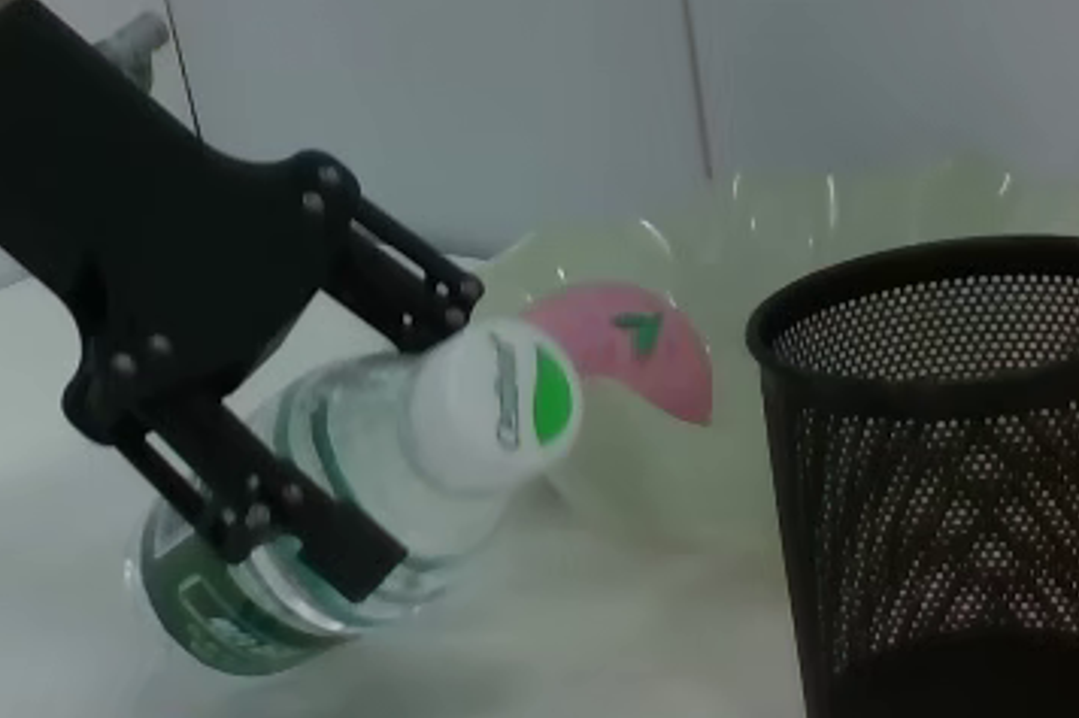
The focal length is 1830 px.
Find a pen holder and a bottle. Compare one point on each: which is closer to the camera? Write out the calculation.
Pen holder: at (974, 401), depth ≈ 33.6 cm
Bottle: at (428, 440), depth ≈ 38.7 cm
Compare the depths: 33.6 < 38.7
Closer: pen holder
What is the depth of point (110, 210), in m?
0.372
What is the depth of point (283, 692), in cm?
50.0
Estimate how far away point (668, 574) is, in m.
0.516
